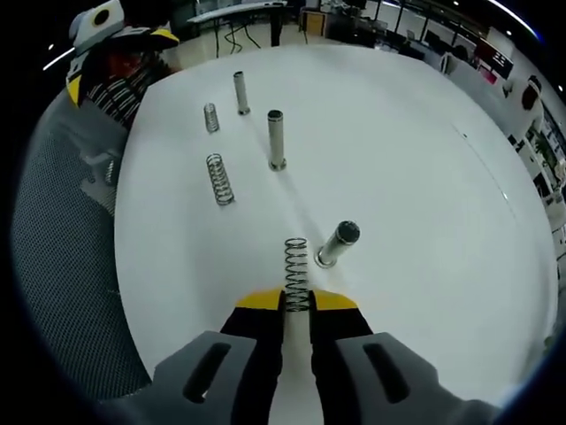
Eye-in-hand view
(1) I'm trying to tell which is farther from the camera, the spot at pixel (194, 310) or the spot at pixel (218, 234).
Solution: The spot at pixel (218, 234) lies farther out.
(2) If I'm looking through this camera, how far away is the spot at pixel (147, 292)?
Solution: About 4.5 in.
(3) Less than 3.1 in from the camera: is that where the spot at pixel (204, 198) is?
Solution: No
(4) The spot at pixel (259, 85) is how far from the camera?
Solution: About 10.1 in from the camera.
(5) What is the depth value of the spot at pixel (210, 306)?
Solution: Estimated at 4.5 in.
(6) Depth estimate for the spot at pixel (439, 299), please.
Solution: The camera is 4.5 in from the spot at pixel (439, 299).
